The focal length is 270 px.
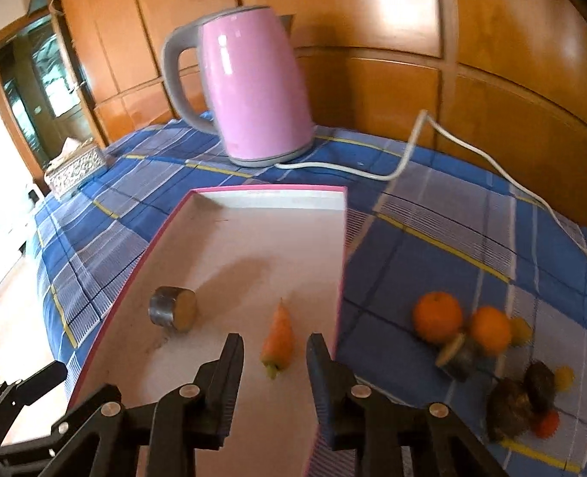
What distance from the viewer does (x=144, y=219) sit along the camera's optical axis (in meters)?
0.338

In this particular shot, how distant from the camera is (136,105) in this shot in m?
0.812

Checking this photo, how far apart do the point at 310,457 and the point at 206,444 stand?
80 mm

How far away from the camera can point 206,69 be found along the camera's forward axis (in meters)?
0.298

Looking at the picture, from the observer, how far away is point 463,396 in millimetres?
140

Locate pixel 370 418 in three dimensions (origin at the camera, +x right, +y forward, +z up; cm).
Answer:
(2.3, 5.9, -4.9)

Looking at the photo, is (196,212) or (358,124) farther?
(358,124)

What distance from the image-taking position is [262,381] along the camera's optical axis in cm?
16.3

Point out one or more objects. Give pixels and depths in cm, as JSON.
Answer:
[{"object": "carrot", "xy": [277, 339], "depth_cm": 17.5}, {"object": "tray", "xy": [272, 194], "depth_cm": 29.0}]

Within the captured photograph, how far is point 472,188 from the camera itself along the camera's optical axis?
0.307m

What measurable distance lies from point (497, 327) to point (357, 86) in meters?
0.422

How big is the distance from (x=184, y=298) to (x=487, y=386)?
253mm

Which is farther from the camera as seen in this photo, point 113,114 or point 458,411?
point 113,114

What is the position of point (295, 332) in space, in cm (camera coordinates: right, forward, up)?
(0.2, 18.9, -7.0)

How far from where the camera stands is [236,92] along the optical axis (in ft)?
1.016

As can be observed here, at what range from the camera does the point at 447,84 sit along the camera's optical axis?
31.1 cm

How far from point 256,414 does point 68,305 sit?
274mm

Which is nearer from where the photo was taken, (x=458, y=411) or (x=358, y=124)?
(x=458, y=411)
